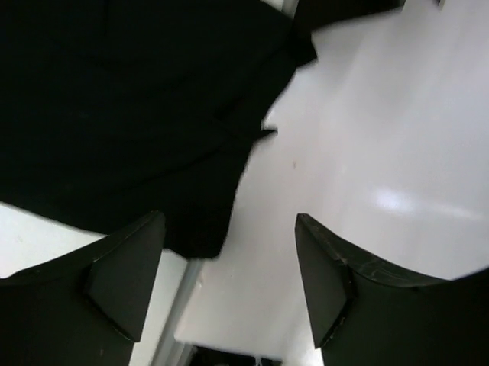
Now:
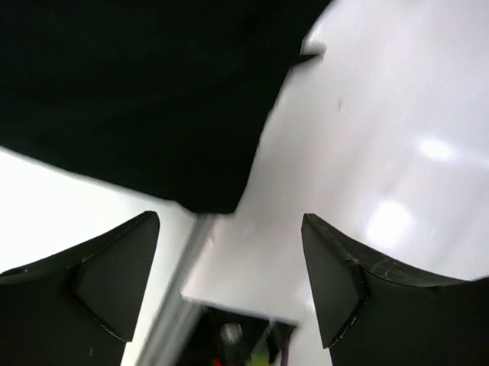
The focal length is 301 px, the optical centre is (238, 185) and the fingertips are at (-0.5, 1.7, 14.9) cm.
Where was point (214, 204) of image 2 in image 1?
[201, 248]
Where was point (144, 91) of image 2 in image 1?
[143, 163]
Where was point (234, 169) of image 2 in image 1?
[217, 219]
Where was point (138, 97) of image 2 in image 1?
[138, 167]
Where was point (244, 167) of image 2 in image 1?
[225, 215]
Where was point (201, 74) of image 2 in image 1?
[188, 149]
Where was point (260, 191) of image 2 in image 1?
[238, 238]
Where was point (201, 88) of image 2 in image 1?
[188, 158]
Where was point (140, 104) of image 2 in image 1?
[140, 173]
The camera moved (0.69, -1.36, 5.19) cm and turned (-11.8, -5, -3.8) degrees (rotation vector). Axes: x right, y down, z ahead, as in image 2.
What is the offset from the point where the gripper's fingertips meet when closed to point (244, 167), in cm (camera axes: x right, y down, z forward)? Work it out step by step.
Same point in image 1: (225, 215)
Lens distortion: small, but the parallax is too slight for a reliable depth
Depth ≈ 21.7 cm
Right of the camera = (x - centre x) × depth / focal length = (244 - 238) × 21.7 / 301 = 0.4 cm
Down from the camera = (y - centre y) × depth / focal length = (167 - 185) × 21.7 / 301 = -1.3 cm
Offset = (right, down, depth) - fingertips = (0.4, -1.3, 21.7) - (-0.5, 1.7, 14.9) = (0.9, -3.0, 6.8) cm
Between the fingers? no
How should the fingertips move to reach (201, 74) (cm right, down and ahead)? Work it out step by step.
Same point in image 1: (188, 149)
Lens distortion: small
Without the rotation = (188, 149) rotated by (11.8, 5, 3.8) degrees = (218, 82)
Disparity in x = 218 - 201 = 17 px
Pixels from centre = 218 - 238 = -20 px
Depth = (focal length × move right - pixels from centre × move ahead) / disparity = (301 × 0.69 - (-20) × 5.19) / 17 = (207.69 - (-103.8)) / 17 = 311.49 / 17 = 18.3 cm
Right of the camera = (x - centre x) × depth / focal length = (201 - 238) × 18.3 / 301 = -2.2 cm
Down from the camera = (y - centre y) × depth / focal length = (74 - 185) × 18.3 / 301 = -6.7 cm
Offset = (right, down, depth) - fingertips = (-2.2, -6.7, 18.3) - (-0.5, 1.7, 14.9) = (-1.7, -8.4, 3.4) cm
Between the fingers? no
